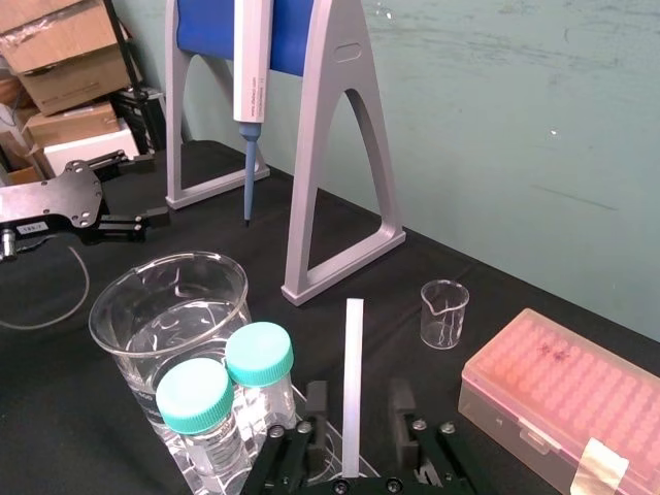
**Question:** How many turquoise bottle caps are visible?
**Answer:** Two

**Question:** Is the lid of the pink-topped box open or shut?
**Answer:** Shut

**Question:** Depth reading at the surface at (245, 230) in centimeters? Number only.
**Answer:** 52.7

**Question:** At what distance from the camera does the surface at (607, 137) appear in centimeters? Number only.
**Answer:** 53.2

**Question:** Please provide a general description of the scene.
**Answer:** The photo shows a laboratory-style workspace on a black surface beside a pale green wall. A pipette hangs from a grey and blue stand, with glassware, capped bottles and a box with a pink lid arranged in front of it. A robotic arm is visible at the left, and cardboard boxes are stacked in the background.

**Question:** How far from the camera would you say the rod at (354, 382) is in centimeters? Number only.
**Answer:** 16.7

